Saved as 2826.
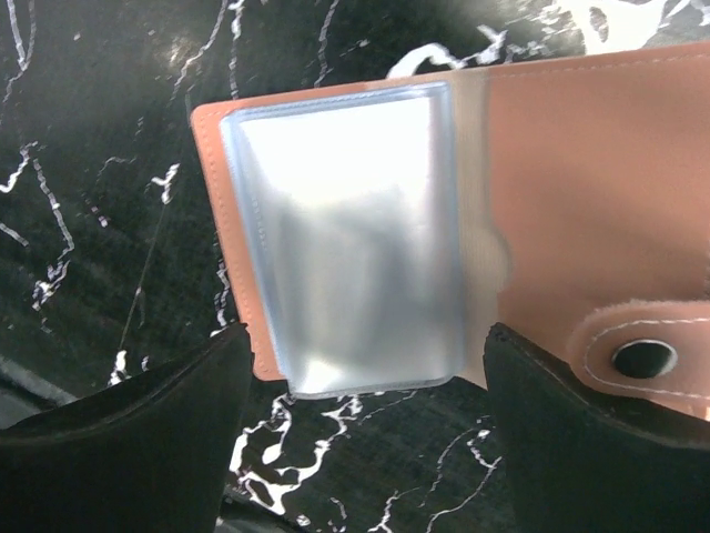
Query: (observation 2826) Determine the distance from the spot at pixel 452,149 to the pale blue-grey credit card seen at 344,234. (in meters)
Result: approximately 0.042 meters
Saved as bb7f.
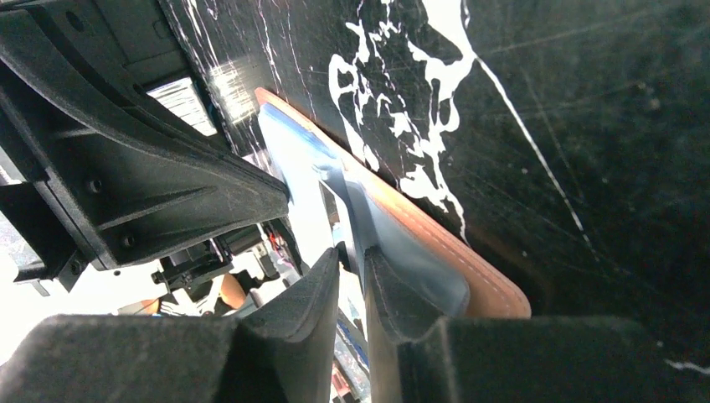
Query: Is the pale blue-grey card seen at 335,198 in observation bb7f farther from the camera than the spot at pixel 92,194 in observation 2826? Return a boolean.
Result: false
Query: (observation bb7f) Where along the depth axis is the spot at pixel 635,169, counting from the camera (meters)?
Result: approximately 0.045 meters
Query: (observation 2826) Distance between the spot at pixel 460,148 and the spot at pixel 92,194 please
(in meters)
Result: approximately 0.140 meters
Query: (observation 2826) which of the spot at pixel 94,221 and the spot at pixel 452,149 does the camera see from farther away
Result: the spot at pixel 94,221
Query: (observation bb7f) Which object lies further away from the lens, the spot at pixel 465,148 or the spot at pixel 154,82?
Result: the spot at pixel 154,82
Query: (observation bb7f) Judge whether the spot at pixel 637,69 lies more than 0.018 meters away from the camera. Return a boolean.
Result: true
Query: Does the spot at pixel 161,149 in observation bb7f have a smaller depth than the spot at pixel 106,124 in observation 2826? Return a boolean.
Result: true
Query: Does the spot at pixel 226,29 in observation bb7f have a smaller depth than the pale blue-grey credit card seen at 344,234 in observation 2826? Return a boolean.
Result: false
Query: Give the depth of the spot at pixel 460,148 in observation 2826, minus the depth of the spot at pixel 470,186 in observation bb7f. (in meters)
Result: 0.066 meters
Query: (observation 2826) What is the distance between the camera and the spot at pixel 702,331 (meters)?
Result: approximately 0.077 meters
